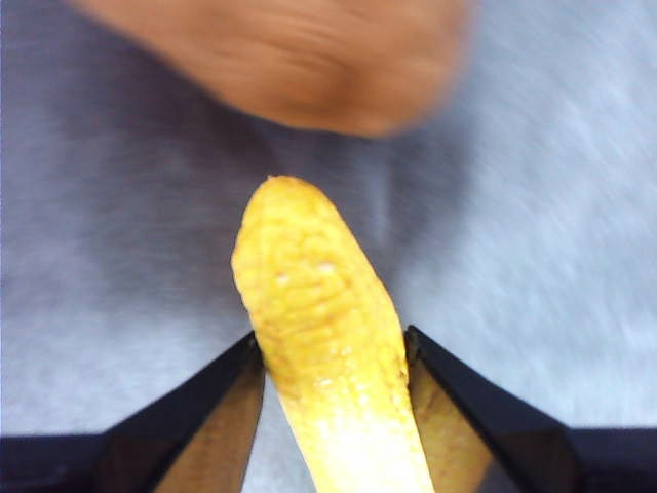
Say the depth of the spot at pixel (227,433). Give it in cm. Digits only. 10.2
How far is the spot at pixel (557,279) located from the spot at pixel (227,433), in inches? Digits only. 5.5
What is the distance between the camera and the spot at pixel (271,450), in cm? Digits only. 15.8
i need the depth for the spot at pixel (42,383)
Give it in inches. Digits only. 5.2
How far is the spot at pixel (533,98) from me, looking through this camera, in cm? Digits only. 16.3
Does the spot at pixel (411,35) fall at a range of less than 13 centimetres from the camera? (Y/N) Y
